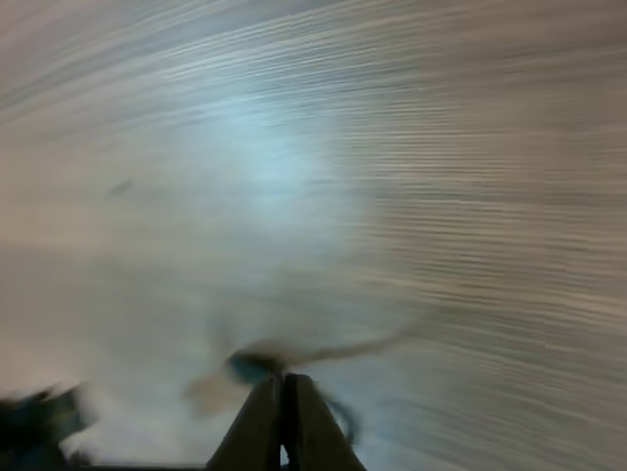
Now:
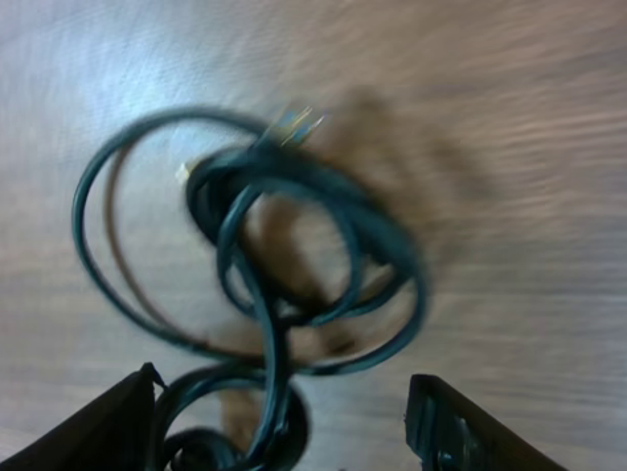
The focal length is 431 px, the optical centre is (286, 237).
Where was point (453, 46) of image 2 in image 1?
[582, 167]
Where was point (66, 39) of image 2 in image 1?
[270, 102]
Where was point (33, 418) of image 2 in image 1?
[146, 387]
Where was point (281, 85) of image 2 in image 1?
[431, 168]
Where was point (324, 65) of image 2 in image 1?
[471, 161]
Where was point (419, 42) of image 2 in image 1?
[555, 159]
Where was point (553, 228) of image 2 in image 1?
out of view
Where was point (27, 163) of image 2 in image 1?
[210, 184]
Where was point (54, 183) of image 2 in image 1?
[227, 204]
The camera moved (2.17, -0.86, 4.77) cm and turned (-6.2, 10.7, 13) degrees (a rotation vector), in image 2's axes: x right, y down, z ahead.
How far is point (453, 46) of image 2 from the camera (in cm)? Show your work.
Match in image 1: (582, 167)
Lens distortion: small
Without the rotation = (582, 167) rotated by (6.2, -10.7, -13) degrees = (457, 75)
Shift in y = 75 - 46 = 29 px
Pixels from centre = 75 - 237 = -162 px
Depth = (focal length · move down - pixels from centre · move ahead) / shift = (431 · (-0.86) - (-162) · 4.77) / 29 = (-370.66 - (-772.74)) / 29 = 402.08 / 29 = 13.9 cm
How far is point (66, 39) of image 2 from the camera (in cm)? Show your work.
Match in image 1: (270, 102)
Lens distortion: small
Without the rotation = (270, 102) rotated by (6.2, -10.7, -13) degrees = (148, 61)
Shift in x = 148 - 66 = 82 px
Pixels from centre = 148 - 286 = -138 px
Depth = (focal length · move right - pixels from centre · move ahead) / shift = (431 · 2.17 - (-138) · 4.77) / 82 = (935.27 - (-658.26)) / 82 = 1593.53 / 82 = 19.4 cm
